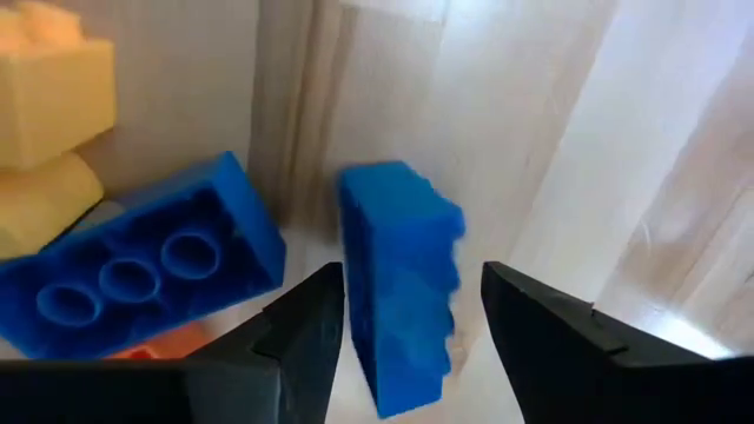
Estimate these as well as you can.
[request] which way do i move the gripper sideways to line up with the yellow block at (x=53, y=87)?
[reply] Left.
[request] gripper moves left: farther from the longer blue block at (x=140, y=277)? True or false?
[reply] False.
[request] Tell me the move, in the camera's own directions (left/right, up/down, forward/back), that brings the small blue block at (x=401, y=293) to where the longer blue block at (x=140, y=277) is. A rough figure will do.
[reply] 2 inches left, then 0 inches up, then 0 inches back.
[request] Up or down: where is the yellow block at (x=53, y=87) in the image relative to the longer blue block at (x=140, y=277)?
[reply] Up.
